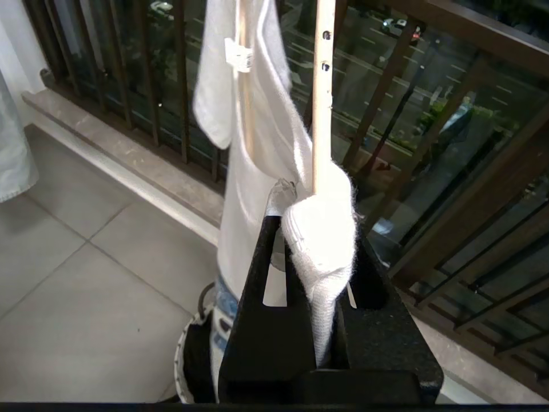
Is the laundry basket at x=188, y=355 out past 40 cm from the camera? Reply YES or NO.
YES
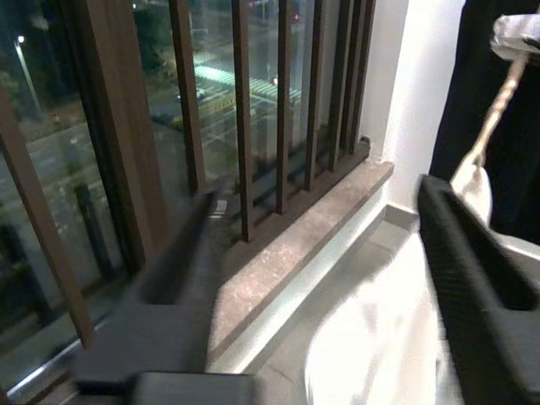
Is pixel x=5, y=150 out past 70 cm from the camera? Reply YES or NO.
NO
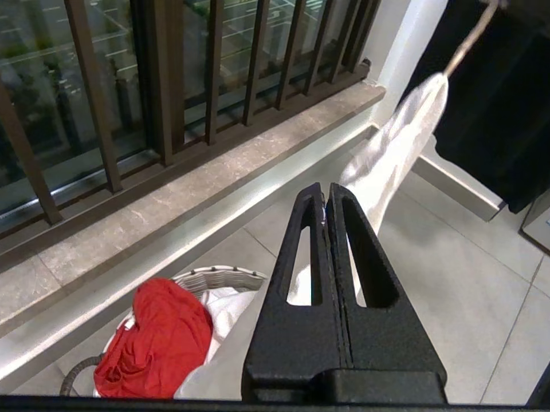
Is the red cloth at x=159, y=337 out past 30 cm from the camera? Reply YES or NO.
YES
